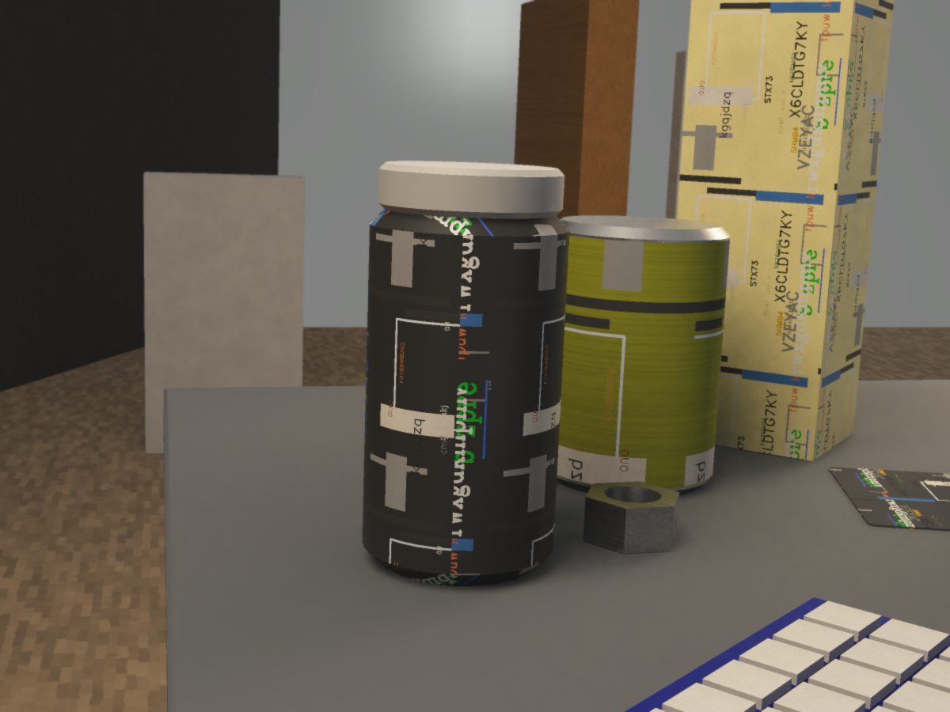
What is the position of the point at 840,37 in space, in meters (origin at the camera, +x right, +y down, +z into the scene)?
(0.159, -0.139, 0.563)

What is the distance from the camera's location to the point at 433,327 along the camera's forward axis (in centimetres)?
40.1

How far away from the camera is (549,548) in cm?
43.5

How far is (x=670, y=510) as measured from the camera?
0.460 m

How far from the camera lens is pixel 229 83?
4807mm

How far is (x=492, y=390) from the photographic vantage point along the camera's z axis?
1.327ft

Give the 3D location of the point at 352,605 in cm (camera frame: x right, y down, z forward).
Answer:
(-3.8, 7.7, 40.1)

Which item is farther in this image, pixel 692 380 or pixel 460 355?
pixel 692 380

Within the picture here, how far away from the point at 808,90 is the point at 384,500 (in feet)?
0.938

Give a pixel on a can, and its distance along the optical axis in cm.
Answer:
(641, 351), 51.3 cm

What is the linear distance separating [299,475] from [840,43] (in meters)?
0.298

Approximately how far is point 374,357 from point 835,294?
26.5 cm

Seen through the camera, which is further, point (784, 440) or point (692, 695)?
point (784, 440)

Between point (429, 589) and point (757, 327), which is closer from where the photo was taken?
point (429, 589)

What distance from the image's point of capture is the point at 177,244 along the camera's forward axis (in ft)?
9.625

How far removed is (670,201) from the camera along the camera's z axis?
354.5 cm

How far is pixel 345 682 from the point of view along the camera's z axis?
1.138 feet

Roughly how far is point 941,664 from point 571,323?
0.228 m
